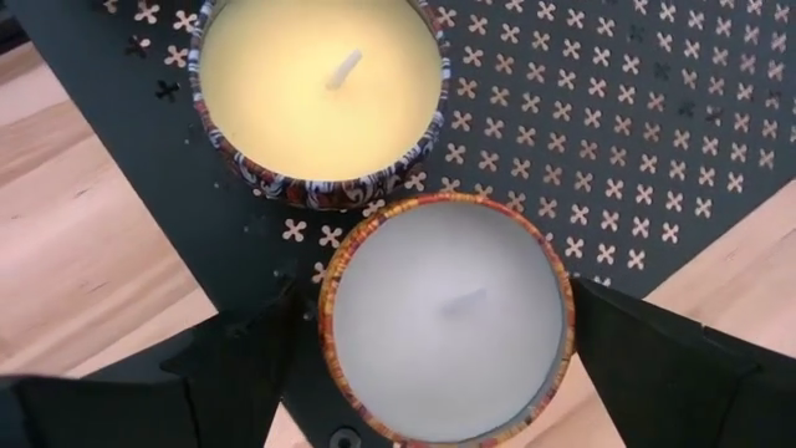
Q1. i need the depth for the white tin candle @ (448,316)
A1. The depth is 9.7cm.

Q2. Say whether I should move up or down, in my camera's view, to point at the yellow tin candle @ (321,80).
A2. In the picture, up.

Q3. How much lateral travel brings the tool tip in line with the yellow tin candle @ (321,80)?
A3. Around 2.9cm to the left.

Q4. The yellow tin candle @ (321,80) is how far from the camera?
A4. That's 9.5cm.

